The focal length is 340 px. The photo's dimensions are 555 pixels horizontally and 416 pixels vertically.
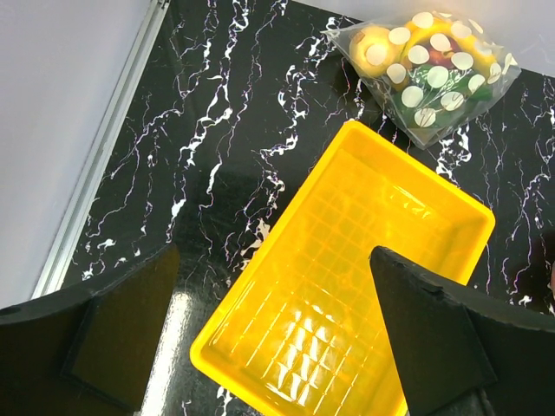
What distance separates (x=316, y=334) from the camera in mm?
450

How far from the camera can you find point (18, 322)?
2.45 inches

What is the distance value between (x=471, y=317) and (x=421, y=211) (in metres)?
0.471

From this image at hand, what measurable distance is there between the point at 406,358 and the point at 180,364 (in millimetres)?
378

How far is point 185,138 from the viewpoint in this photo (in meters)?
0.496

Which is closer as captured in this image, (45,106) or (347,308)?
(45,106)

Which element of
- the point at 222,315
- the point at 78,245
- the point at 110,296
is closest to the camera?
the point at 110,296

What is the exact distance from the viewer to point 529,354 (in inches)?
2.37

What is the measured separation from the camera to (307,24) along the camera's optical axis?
0.574 metres

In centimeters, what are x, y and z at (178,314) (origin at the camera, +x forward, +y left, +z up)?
(43.7, 13.0, -13.4)

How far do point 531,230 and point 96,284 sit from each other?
24.73 inches

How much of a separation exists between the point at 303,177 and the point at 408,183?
156 mm

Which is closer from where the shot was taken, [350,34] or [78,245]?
[78,245]

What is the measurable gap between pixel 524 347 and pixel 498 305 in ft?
0.073

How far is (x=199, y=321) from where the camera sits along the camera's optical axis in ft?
1.438

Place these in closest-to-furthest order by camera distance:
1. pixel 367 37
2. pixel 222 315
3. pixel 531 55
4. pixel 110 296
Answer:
pixel 110 296
pixel 222 315
pixel 367 37
pixel 531 55

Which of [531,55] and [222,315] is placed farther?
[531,55]

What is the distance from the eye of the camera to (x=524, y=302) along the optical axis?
0.501 metres

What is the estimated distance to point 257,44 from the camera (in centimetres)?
55.2

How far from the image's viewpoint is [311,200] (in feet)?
1.620

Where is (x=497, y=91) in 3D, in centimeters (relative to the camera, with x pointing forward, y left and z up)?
(50.5, -33.0, 18.1)

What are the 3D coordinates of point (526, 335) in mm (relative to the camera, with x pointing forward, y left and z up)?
(60, -45, -22)

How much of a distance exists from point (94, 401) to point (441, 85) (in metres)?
0.516
